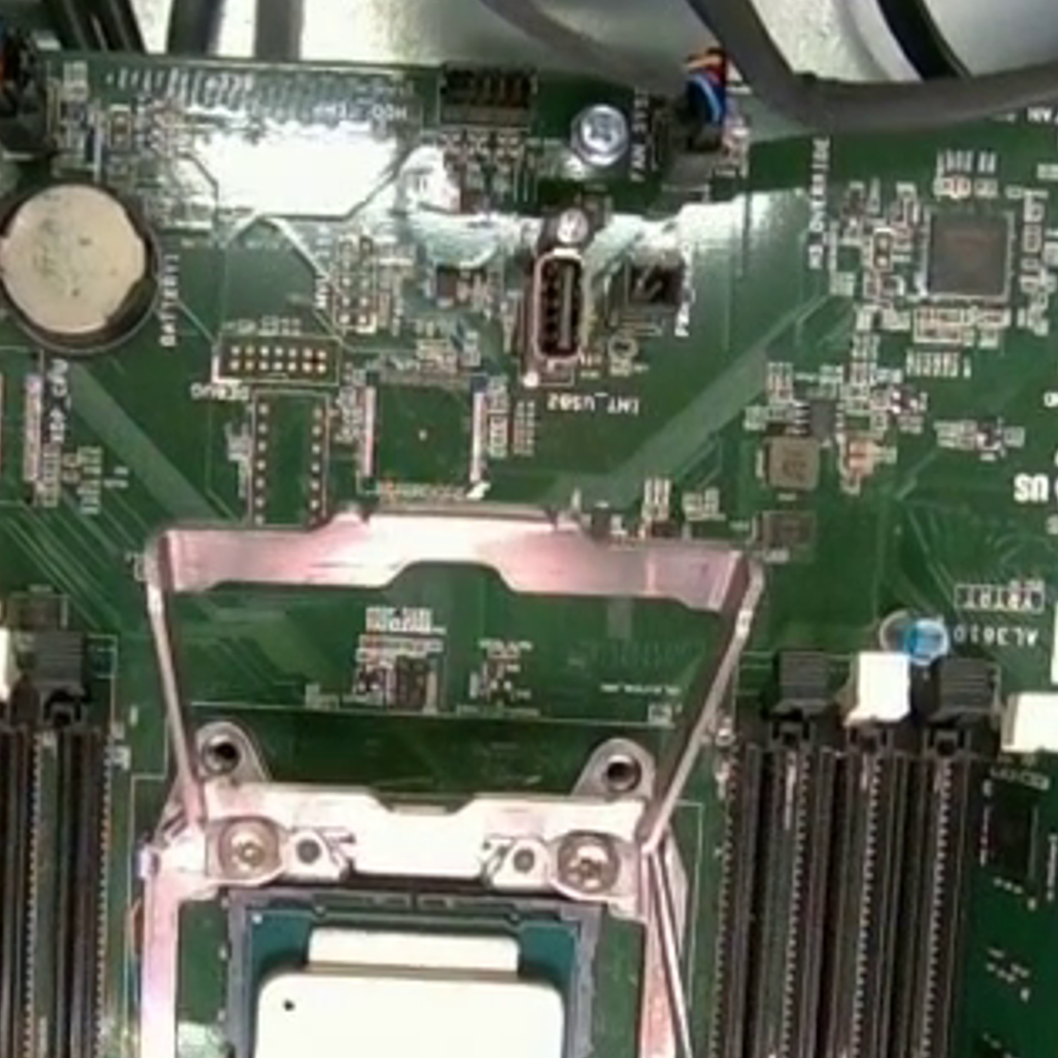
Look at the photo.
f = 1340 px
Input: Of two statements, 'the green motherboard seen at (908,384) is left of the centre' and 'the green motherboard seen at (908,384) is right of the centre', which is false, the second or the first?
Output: The first.
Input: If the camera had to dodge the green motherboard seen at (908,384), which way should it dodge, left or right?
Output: Left.
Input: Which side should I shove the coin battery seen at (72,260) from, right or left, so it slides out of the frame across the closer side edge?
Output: Right.
